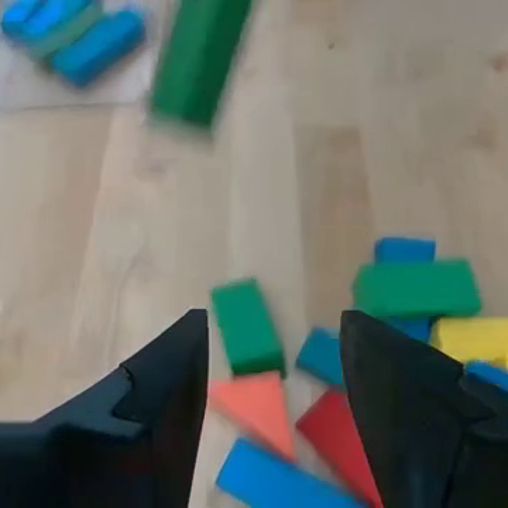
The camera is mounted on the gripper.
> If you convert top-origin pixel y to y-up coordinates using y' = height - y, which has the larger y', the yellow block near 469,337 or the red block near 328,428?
the yellow block
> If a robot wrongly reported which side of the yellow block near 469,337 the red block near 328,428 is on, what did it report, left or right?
right
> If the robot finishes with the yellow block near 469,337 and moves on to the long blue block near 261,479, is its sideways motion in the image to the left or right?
left
